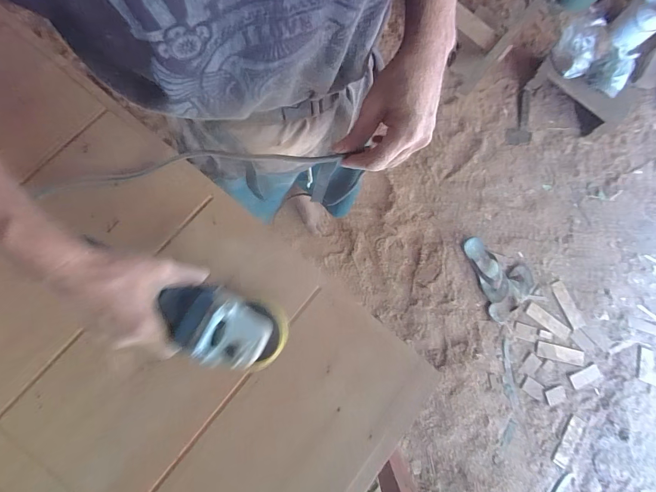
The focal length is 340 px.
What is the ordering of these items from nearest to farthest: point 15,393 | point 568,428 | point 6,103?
point 15,393 < point 6,103 < point 568,428

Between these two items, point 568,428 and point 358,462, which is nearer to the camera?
point 358,462

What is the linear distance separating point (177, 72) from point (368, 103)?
0.185 meters

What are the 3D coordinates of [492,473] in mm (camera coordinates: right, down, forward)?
(540, 749, 1120)

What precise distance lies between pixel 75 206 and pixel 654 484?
1.743 metres

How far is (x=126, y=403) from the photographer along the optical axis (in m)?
0.444

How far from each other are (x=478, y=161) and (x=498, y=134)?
153 mm

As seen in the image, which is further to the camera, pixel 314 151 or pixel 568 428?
pixel 568 428

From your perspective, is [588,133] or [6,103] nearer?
[6,103]

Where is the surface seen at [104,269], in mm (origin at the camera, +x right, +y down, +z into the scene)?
(-206, 21, 314)

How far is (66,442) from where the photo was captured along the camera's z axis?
420 millimetres

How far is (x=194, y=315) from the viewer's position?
0.350 meters

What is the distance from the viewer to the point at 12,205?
0.285m

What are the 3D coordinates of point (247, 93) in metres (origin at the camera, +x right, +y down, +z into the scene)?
(-0.071, -0.136, 0.303)

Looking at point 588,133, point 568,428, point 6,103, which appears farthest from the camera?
point 588,133

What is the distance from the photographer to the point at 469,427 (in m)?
1.150

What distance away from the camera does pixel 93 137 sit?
486 millimetres

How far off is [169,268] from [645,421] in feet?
5.253

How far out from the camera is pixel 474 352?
121.9 cm

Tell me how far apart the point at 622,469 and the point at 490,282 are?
723mm

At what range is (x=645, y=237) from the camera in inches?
53.97

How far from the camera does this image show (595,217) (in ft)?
4.594

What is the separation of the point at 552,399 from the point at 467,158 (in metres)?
0.938
